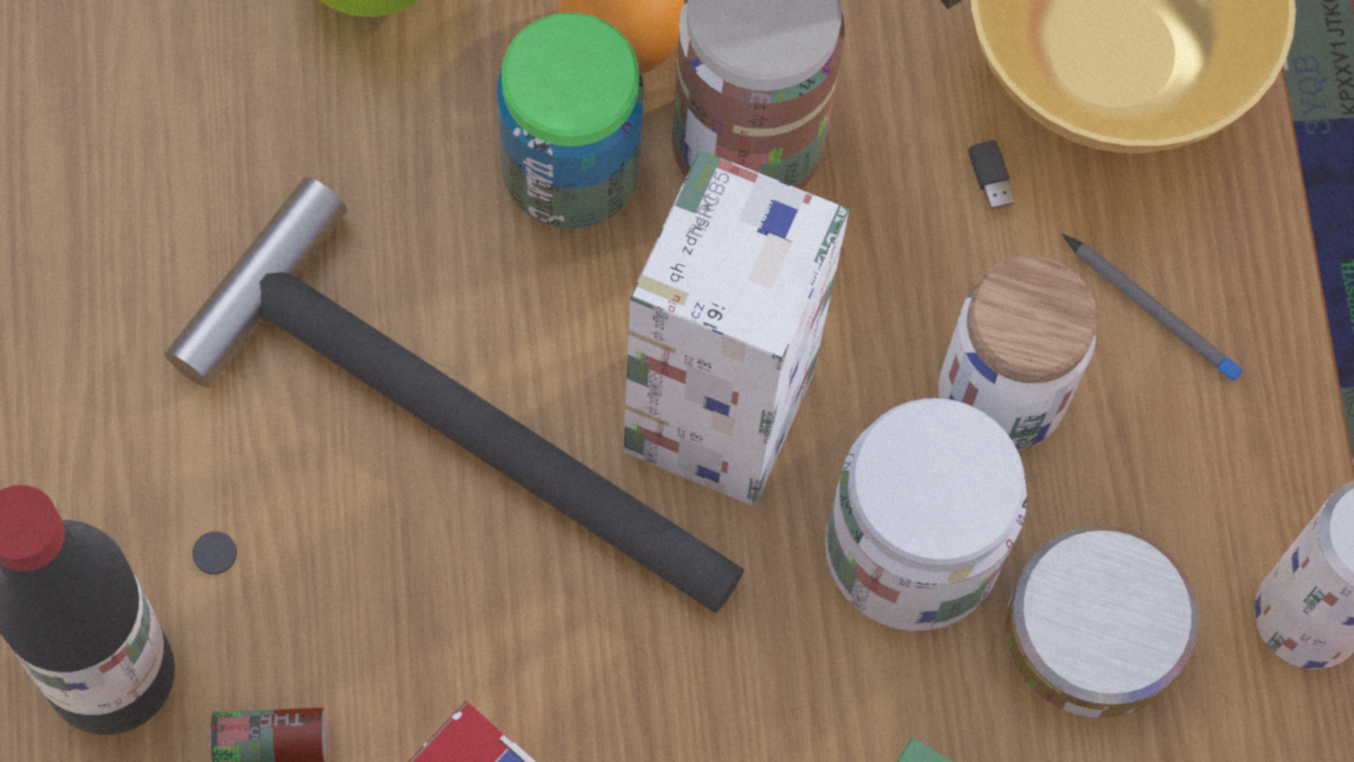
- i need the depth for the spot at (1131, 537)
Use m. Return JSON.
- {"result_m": 1.33}
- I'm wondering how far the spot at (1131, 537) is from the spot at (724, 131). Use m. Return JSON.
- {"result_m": 0.27}
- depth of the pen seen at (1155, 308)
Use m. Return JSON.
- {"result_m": 1.40}
